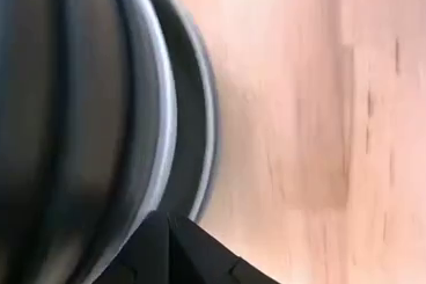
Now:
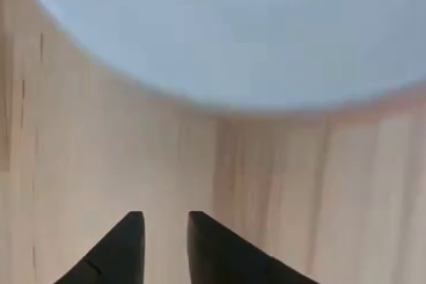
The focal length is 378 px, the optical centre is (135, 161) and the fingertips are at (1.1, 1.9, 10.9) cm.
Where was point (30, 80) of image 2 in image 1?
[380, 95]
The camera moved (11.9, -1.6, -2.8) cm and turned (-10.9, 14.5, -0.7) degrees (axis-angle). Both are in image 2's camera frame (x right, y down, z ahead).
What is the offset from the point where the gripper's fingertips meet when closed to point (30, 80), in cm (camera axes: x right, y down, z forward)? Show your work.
Same point in image 1: (380, 95)
Lens distortion: small
Without the rotation = (380, 95) rotated by (10.9, -14.5, 0.7) degrees = (270, 32)
Disparity in x = 270 - 30 = 240 px
Pixels from centre = 270 - 135 = 135 px
Depth = (focal length * move right - pixels from centre * move ahead) / disparity = (378 * 11.9 - 135 * (-2.8)) / 240 = (4498.2 - (-378)) / 240 = 4876.2 / 240 = 20.3 cm
Right of the camera = (x - centre x) * depth / focal length = (30 - 135) * 20.3 / 378 = -5.6 cm
Down from the camera = (y - centre y) * depth / focal length = (80 - 161) * 20.3 / 378 = -4.3 cm
Offset = (right, down, depth) - fingertips = (-5.6, -4.3, 20.3) - (1.1, 1.9, 10.9) = (-6.7, -6.2, 9.4) cm
Would the fingertips close on that exact spot? no
